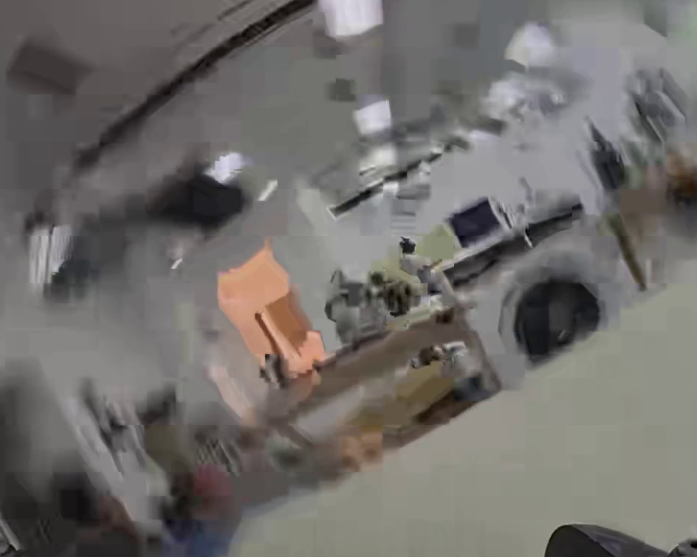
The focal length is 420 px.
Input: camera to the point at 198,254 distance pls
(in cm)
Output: I'd say 677.9 centimetres.
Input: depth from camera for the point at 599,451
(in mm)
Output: Approximately 462 millimetres.
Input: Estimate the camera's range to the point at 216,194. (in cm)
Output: 574.6 centimetres or so.
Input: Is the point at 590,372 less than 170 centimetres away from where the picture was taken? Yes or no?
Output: yes
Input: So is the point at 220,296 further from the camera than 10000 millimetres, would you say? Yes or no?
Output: no
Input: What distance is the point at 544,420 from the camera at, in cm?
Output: Depth: 64.3 centimetres.
